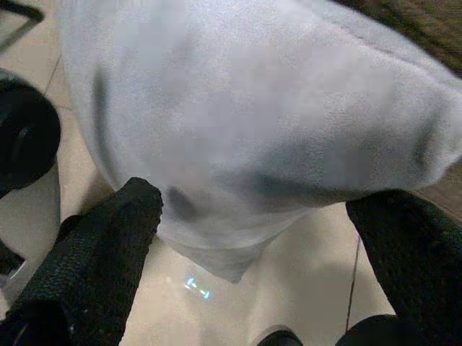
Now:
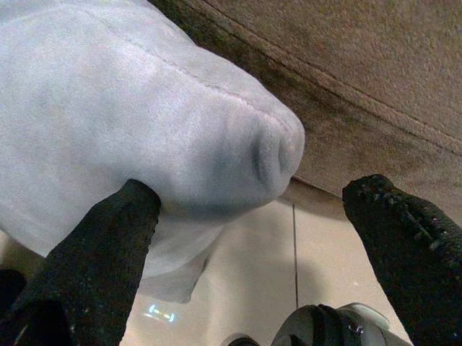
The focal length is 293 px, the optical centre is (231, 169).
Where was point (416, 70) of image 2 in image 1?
out of view
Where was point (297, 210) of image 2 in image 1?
hidden
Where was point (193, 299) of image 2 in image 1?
[243, 282]
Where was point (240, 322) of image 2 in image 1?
[286, 315]
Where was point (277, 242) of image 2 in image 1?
[338, 244]
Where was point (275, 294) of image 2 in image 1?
[327, 296]
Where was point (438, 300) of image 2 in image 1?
on the gripper
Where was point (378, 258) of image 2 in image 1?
on the gripper
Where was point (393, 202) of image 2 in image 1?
on the gripper
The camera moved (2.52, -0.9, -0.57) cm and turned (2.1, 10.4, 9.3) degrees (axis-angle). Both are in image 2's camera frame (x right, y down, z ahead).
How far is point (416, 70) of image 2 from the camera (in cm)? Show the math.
In image 1: out of view, so can't triangulate
Depth ≈ 12.6 cm
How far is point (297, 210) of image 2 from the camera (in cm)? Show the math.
In image 1: hidden, so can't triangulate
Depth ≈ 51.2 cm
